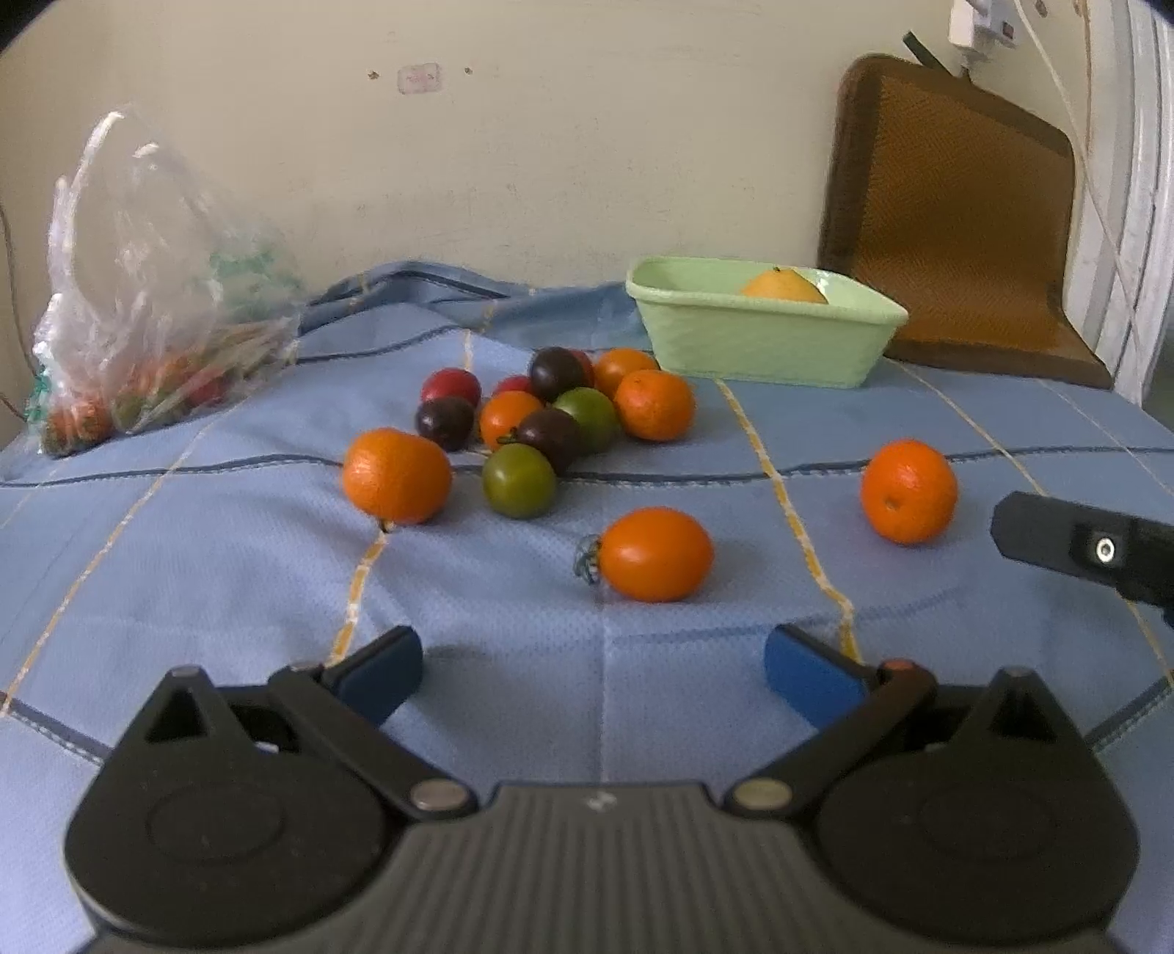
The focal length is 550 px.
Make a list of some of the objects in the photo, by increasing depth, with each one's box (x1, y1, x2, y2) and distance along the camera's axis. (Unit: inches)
- orange tomato: [597, 507, 714, 602]; 6.2 in
- orange tomato: [860, 440, 958, 545]; 6.8 in
- orange tomato: [341, 428, 453, 525]; 7.0 in
- green tomato: [482, 443, 557, 520]; 7.5 in
- dark purple tomato: [515, 407, 586, 476]; 8.2 in
- orange tomato: [479, 390, 544, 452]; 8.9 in
- green tomato: [553, 387, 620, 454]; 9.0 in
- orange tomato: [613, 370, 696, 442]; 9.2 in
- dark purple tomato: [415, 396, 475, 451]; 9.2 in
- dark purple tomato: [529, 347, 587, 403]; 9.4 in
- red tomato: [420, 368, 481, 408]; 10.0 in
- orange tomato: [594, 348, 659, 398]; 10.6 in
- light green plastic basket: [626, 257, 908, 387]; 11.3 in
- yellow orange fruit: [740, 266, 827, 304]; 11.6 in
- brown chair: [819, 55, 1112, 388]; 15.2 in

